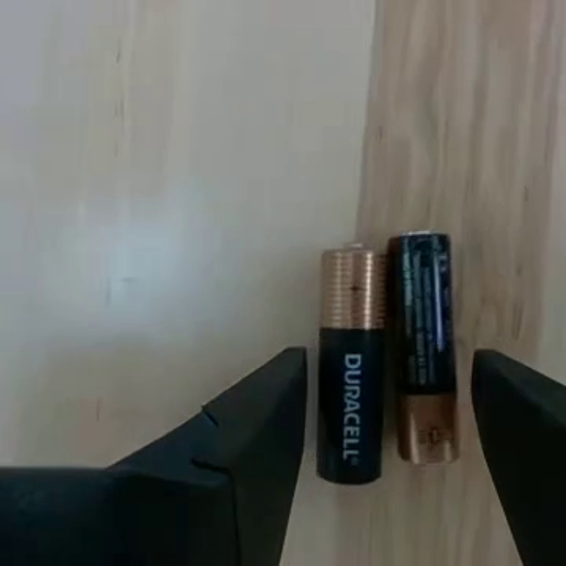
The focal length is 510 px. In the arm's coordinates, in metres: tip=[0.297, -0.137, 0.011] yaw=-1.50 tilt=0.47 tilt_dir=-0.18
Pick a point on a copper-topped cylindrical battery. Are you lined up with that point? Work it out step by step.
Copper-topped cylindrical battery: at (351, 332)
Where the gripper would land: (391, 376)
Error right in the image ≈ -0.010 m
Error up in the image ≈ 0.010 m
Image right, in the arm's axes = (cos(yaw), sin(yaw)) = (cos(-1.50), sin(-1.50)) = (0.071, -0.997)
Image up, in the arm's axes = (-sin(yaw), cos(yaw)) = (0.997, 0.071)
Move = error right · image right + error up · image up = -0.010 · (0.071, -0.997) + 0.010 · (0.997, 0.071) = (0.009, 0.011) m
Target = tip + move = (0.297, -0.137) + (0.009, 0.011) = (0.306, -0.126) m
Length of the move = √(0.009² + 0.011²) = 0.014 m
Lined up (within 0.02 m)? 0.014 < 0.02, so yes
